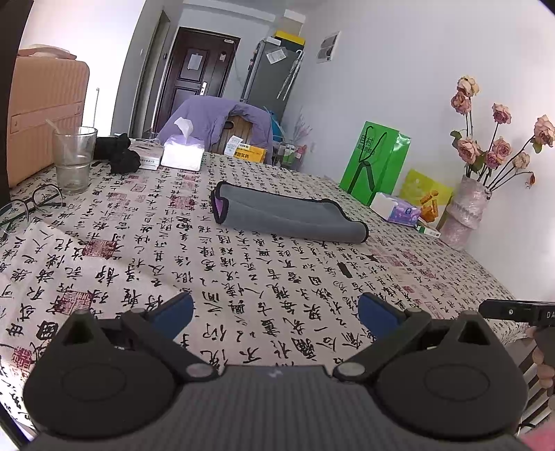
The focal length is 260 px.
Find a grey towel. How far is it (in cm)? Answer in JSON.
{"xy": [238, 207], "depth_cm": 41.3}
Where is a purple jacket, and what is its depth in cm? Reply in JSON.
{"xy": [207, 111], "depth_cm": 112.9}
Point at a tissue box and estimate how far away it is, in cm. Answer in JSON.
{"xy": [395, 210], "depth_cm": 71.9}
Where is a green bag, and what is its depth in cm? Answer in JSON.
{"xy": [376, 160], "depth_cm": 79.9}
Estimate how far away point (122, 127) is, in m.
2.715
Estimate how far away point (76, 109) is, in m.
0.419
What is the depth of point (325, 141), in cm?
200.0
